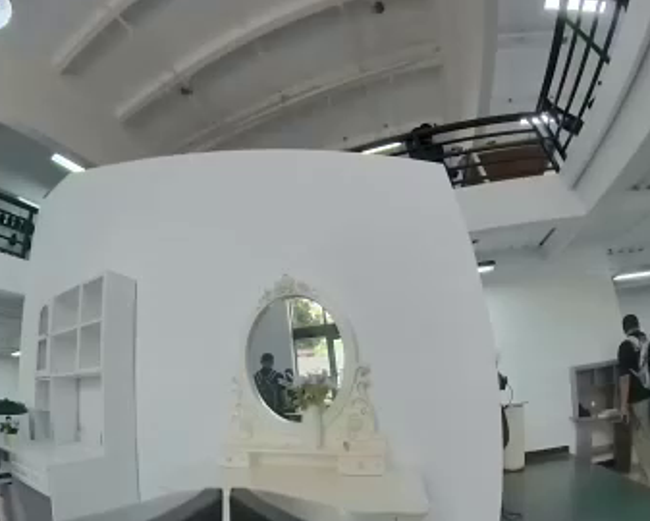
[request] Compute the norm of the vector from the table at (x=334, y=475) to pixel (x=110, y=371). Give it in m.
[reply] 1.32 meters
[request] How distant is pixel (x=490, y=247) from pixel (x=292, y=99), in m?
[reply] 4.03 meters
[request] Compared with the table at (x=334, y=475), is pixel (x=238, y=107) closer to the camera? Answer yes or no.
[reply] No
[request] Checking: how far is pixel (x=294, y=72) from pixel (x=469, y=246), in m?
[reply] 4.99 meters
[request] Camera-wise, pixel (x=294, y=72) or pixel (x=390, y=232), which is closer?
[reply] Pixel (x=390, y=232)
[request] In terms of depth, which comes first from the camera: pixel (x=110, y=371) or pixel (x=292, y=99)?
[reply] Pixel (x=110, y=371)
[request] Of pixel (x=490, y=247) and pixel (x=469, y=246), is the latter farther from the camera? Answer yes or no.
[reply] No
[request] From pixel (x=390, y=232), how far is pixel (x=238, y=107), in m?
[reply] 5.21 meters
